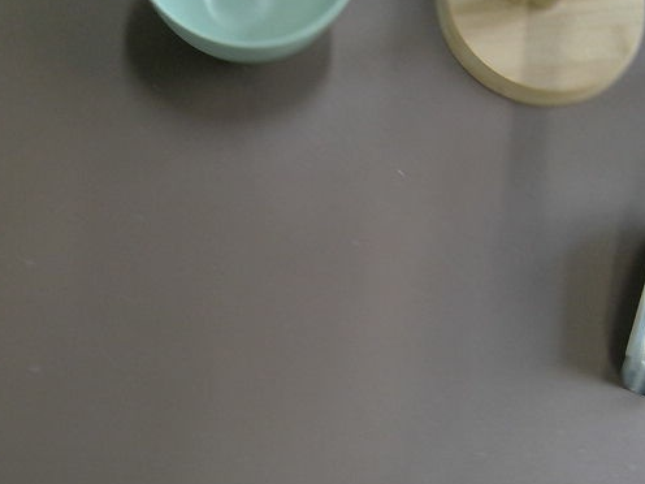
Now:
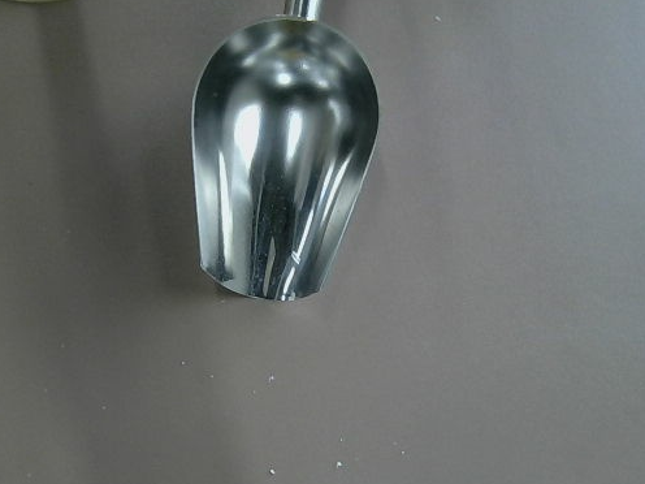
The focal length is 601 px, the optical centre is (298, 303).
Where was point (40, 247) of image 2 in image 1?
[465, 297]
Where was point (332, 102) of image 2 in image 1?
out of view
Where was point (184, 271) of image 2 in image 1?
[579, 353]
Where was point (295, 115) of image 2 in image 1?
out of view
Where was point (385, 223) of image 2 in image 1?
out of view
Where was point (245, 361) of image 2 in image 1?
[612, 446]
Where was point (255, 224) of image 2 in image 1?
out of view
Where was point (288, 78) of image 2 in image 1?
out of view
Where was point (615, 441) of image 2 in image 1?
out of view
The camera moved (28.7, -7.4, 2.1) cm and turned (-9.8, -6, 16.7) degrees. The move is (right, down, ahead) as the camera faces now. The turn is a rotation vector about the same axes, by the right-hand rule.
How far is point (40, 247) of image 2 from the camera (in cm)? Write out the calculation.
Same point in image 1: (465, 297)
Lens distortion: small
Corrected for the turn = (465, 297) rotated by (9.8, 6, -16.7) degrees = (514, 132)
Shift in x = 514 - 40 = 474 px
Pixels from centre = 514 - 298 = 216 px
Depth = (focal length × move right - pixels from centre × move ahead) / shift = (601 × 28.7 - 216 × 2.1) / 474 = (17248.7 - 453.6) / 474 = 16795.1 / 474 = 35.4 cm
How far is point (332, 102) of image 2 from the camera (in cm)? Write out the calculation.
Same point in image 1: out of view, so can't triangulate
Estimated depth ≈ 32.3 cm
